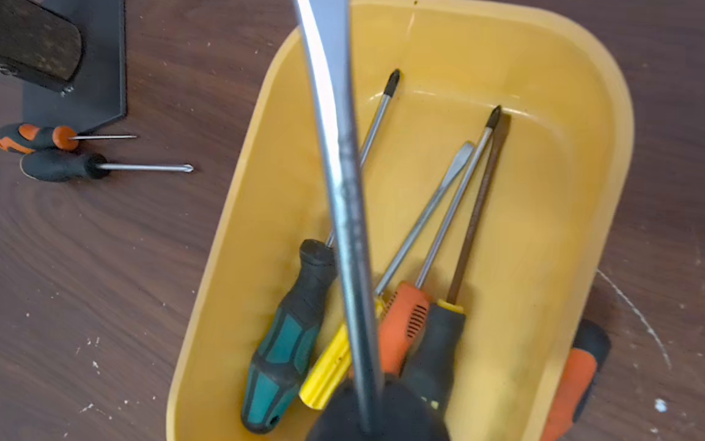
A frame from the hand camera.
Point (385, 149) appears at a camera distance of 25.4 cm.
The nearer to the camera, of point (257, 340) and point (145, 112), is point (257, 340).
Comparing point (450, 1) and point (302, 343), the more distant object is point (302, 343).
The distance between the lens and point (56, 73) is 39.1 cm.
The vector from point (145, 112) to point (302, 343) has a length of 24.9 cm.
